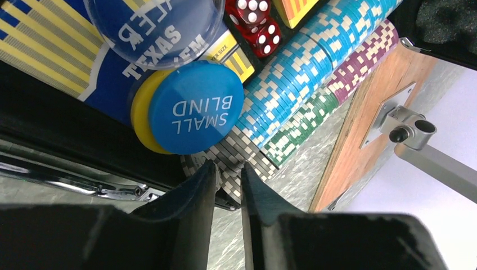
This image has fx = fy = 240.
Input: Depth to the blue disc at (197, 98), please. Use inches.
Output: 4.4 in
Input: What width must the gripper clear to close on the blue disc at (197, 98), in inches?
Output: 1.9 in
Input: Find the depth of the yellow disc at (139, 108). Use inches.
Output: 4.1 in
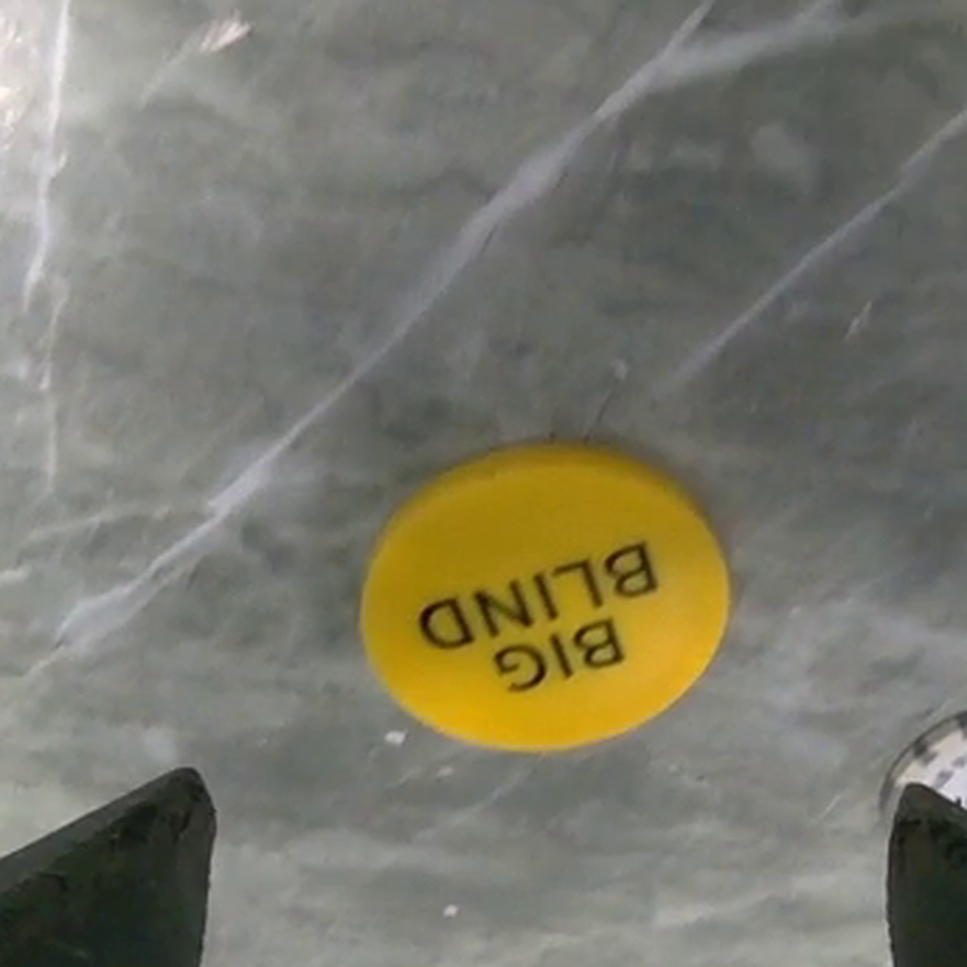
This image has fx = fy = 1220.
Input: Depth to the yellow BIG BLIND disc, please. Use inches.
Output: 6.4 in
Input: What width must the gripper clear to close on the yellow BIG BLIND disc, in inches?
Output: 2.0 in
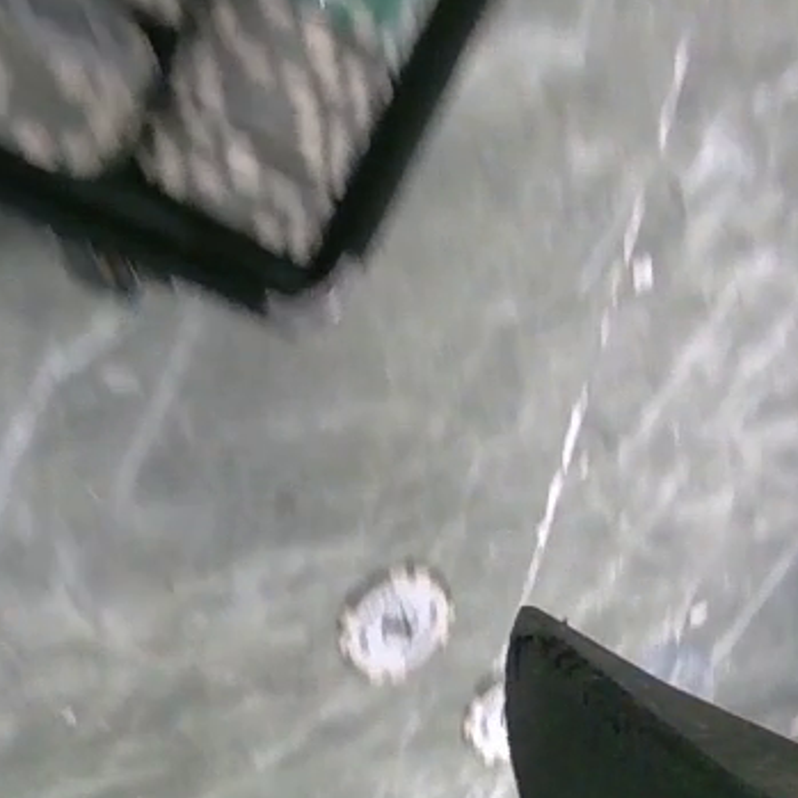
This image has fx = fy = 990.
Input: Depth to the white poker chip at (394, 625), please. Use inches.
Output: 12.2 in
Input: What width must the gripper clear to close on the white poker chip at (394, 625), in inches?
Output: 1.5 in
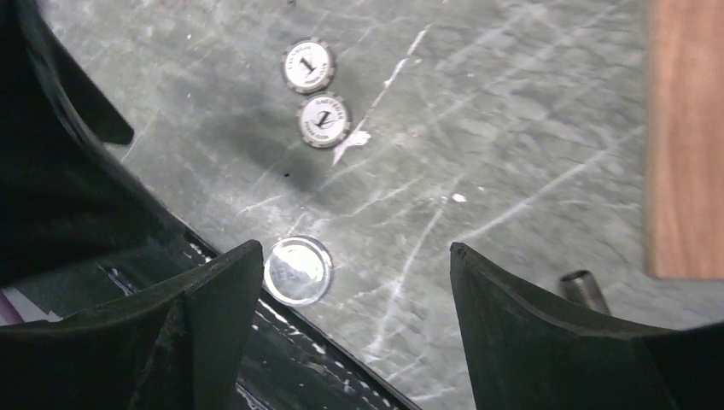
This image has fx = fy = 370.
Input: Depth to the white poker chip at (307, 60), please. Use inches.
Output: 10.3 in
